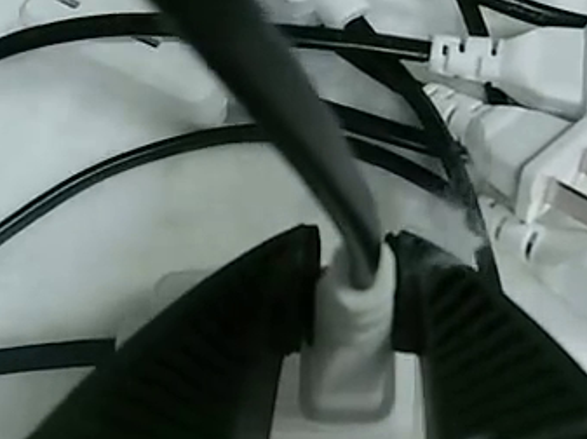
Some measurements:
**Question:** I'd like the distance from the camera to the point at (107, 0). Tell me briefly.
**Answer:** Around 18.2 centimetres.

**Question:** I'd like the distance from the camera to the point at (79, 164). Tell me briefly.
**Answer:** Around 18.7 centimetres.

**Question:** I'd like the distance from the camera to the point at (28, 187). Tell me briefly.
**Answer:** Around 18.6 centimetres.

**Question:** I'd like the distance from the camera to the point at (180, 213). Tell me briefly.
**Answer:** Around 17.9 centimetres.

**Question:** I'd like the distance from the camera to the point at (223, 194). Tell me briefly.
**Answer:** Around 18.0 centimetres.

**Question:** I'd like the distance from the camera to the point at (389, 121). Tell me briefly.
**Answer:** Around 17.6 centimetres.

